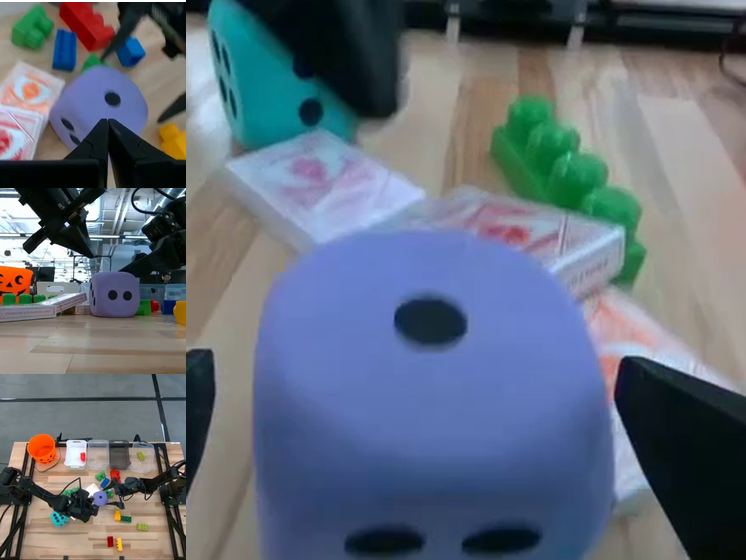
How far apart, point to point, are the teal die located at <256, 64> and the surface at <574, 482> (inches)?
I get 10.5 in.
Quick one: depth of the green brick located at <567, 181> (inches)?
It's roughly 10.8 in from the lens.
is the camera less than 5 in away from the teal die located at <256, 64>
No
Can you tell how far the surface at <574, 482> is from the camera (inches)?
About 4.5 in.
What's the z-distance of the surface at <685, 394> from the camera (inches)?
Its depth is about 3.7 in.
Distance, the green brick located at <567, 181> to the surface at <719, 75> (inches)?
They're about 11.4 in apart.
Of the surface at <212, 432> and the surface at <719, 75>, which lies nearer to the camera?
That's the surface at <212, 432>.
